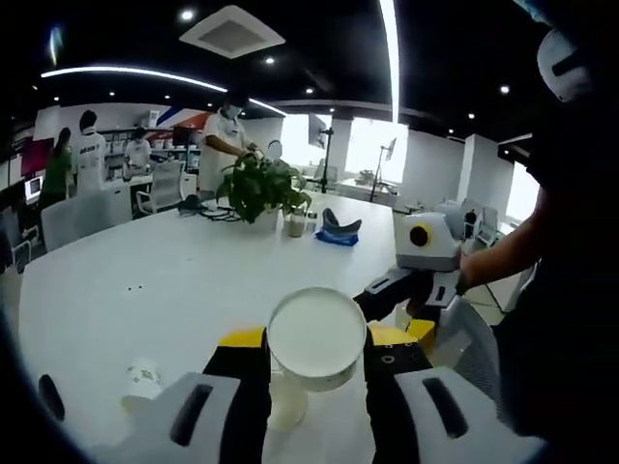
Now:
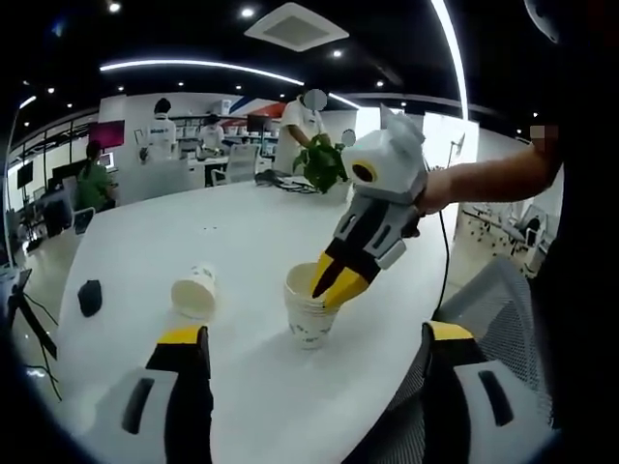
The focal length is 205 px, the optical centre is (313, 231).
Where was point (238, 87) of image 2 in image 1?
[167, 97]
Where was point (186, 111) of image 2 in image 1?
[114, 124]
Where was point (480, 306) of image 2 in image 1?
[442, 353]
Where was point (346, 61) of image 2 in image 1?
[278, 68]
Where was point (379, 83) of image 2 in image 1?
[309, 90]
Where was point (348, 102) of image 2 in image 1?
[275, 110]
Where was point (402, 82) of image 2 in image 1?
[333, 88]
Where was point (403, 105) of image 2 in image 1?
[331, 111]
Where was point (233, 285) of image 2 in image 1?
[176, 371]
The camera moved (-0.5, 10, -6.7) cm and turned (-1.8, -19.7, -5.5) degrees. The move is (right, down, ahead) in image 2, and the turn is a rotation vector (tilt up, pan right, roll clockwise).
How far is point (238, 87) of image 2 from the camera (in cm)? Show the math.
Same point in image 1: (167, 97)
Lens distortion: too large to triangulate
Depth by eye ≈ 432.1 cm
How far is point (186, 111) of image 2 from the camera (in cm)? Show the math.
Same point in image 1: (114, 124)
Lens distortion: too large to triangulate
Depth by eye ≈ 376.0 cm
